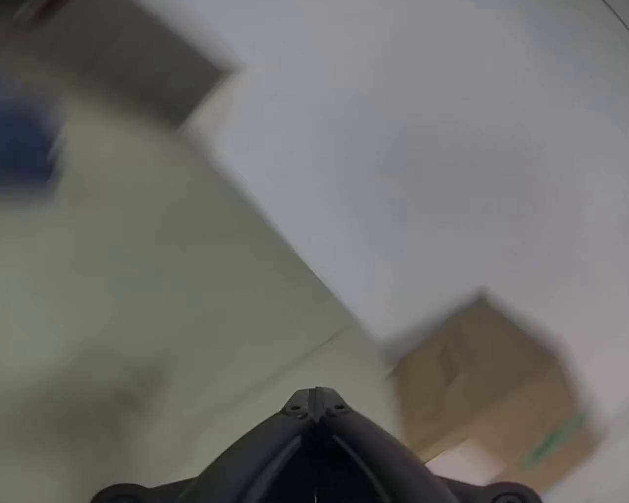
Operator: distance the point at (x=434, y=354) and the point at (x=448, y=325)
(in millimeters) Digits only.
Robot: 143
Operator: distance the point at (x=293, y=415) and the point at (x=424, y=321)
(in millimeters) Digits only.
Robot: 1172
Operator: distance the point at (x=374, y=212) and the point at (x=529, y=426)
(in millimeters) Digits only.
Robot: 921
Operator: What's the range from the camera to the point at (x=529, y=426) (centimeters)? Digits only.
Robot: 48.8
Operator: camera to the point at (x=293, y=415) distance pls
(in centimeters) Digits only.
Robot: 8.3
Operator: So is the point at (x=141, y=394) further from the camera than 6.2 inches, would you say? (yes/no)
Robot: Yes
